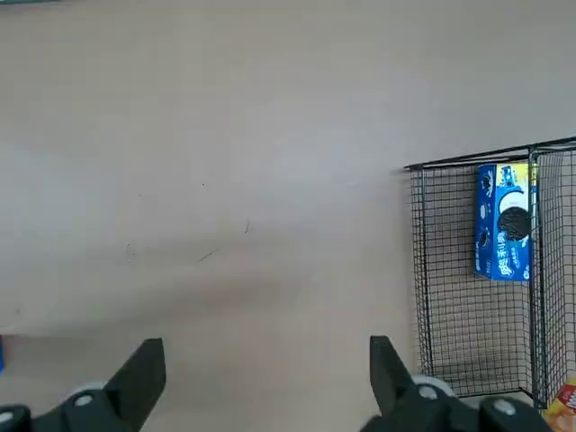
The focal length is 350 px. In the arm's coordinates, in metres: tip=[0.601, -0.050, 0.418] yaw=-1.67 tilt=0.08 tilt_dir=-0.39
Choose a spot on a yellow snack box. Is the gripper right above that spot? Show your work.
Yellow snack box: at (561, 413)
Going straight down, the gripper lands at: (279, 240)
Error right in the picture ≈ 0.297 m
Error up in the picture ≈ -0.164 m
Picture right, in the arm's axes = (cos(yaw), sin(yaw)) = (cos(-1.67), sin(-1.67)) = (-0.099, -0.995)
Picture up, in the arm's axes = (-sin(yaw), cos(yaw)) = (0.995, -0.099)
Move = error right * picture right + error up * picture up = 0.297 * (-0.099, -0.995) + (-0.164) * (0.995, -0.099) = (-0.193, -0.279) m
New position = tip + move = (0.601, -0.050) + (-0.193, -0.279) = (0.408, -0.329) m
Length of the move = sqrt((-0.193)^2 + (-0.279)^2) = 0.339 m
Lined up (within 0.02 m)? 0.339 >= 0.02, so no
